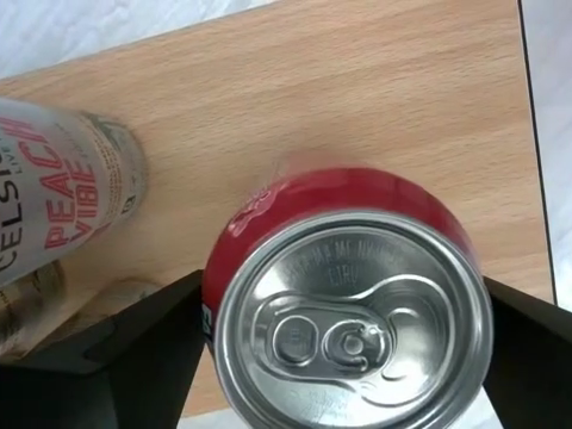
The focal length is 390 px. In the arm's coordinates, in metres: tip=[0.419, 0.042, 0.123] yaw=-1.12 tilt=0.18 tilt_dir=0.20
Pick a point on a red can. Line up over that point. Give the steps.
Red can: at (349, 297)
Where the gripper would land: (328, 285)
Gap right in the image ≈ 0.000 m
Gap up in the image ≈ 0.008 m, ignoring height (the point only appears below the landing spot because of the viewpoint)
Image right, in the arm's axes = (cos(yaw), sin(yaw)) = (cos(-1.12), sin(-1.12)) = (0.436, -0.900)
Image up, in the arm's axes = (-sin(yaw), cos(yaw)) = (0.900, 0.436)
Move = gap right × image right + gap up × image up = 0.000 × (0.436, -0.900) + 0.008 × (0.900, 0.436) = (0.007, 0.003) m
Goal = tip + move = (0.419, 0.042) + (0.007, 0.003) = (0.426, 0.045) m
Length of the move = √(0.007² + 0.003²) = 0.008 m
Lined up before moving (within 0.02 m)? 0.008 < 0.02, so yes
